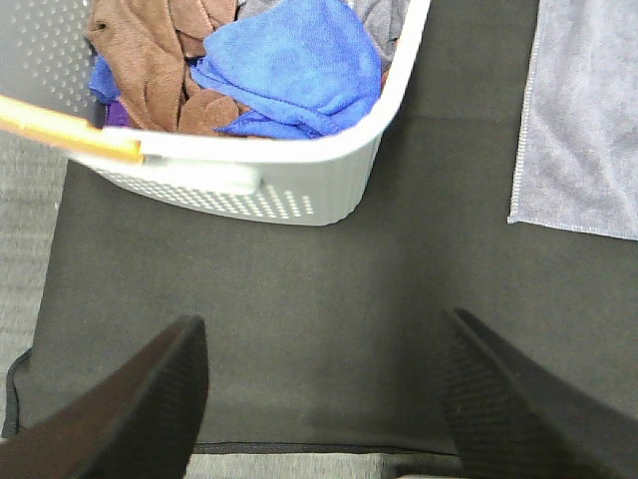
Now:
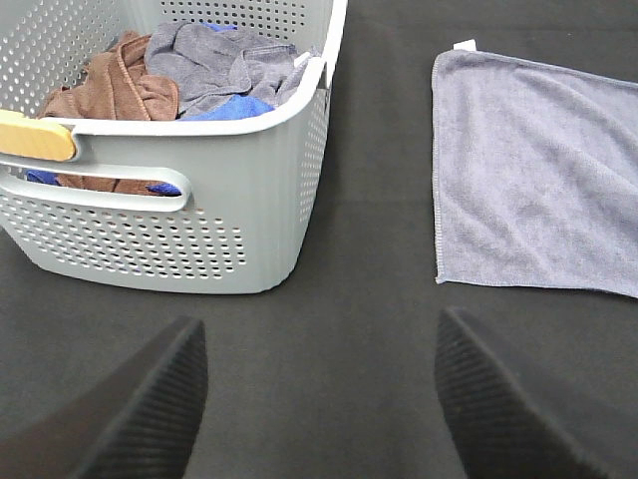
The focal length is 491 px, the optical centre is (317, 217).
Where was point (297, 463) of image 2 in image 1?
[355, 386]
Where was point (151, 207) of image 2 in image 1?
[221, 188]
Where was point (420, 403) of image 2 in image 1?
hidden
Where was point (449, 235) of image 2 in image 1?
[531, 166]
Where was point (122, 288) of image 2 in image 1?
[195, 212]
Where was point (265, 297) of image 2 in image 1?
[331, 229]
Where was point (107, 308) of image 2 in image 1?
[183, 228]
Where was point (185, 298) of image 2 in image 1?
[255, 223]
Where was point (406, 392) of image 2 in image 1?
hidden
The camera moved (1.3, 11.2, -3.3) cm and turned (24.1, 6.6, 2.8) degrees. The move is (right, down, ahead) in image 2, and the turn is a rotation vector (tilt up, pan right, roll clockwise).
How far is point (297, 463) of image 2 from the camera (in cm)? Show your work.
Match in image 1: (355, 386)
Lens distortion: small
Corrected for the turn = (355, 386) rotated by (-24.1, -6.6, -2.8) degrees = (317, 673)
Disparity in y = 673 - 463 = 210 px
Pixels from centre = 673 - 217 = 456 px
Depth = (focal length * move down - pixels from centre * move ahead) / disparity = (491 * 11.2 - 456 * (-3.3)) / 210 = (5499.2 - (-1504.8)) / 210 = 7004 / 210 = 33.4 cm
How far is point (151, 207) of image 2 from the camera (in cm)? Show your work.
Match in image 1: (221, 188)
Lens distortion: small
Corrected for the turn = (221, 188) rotated by (-24.1, -6.6, -2.8) degrees = (155, 412)
Disparity in y = 412 - 207 = 205 px
Pixels from centre = 412 - 217 = 195 px
Depth = (focal length * move down - pixels from centre * move ahead) / disparity = (491 * 11.2 - 195 * (-3.3)) / 205 = (5499.2 - (-643.5)) / 205 = 6142.7 / 205 = 30.0 cm
